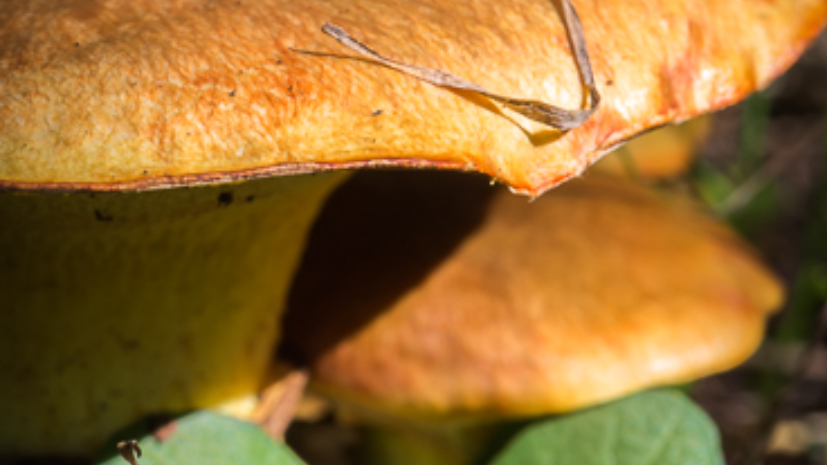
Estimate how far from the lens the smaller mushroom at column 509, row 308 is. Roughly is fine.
Estimated at 8 in.
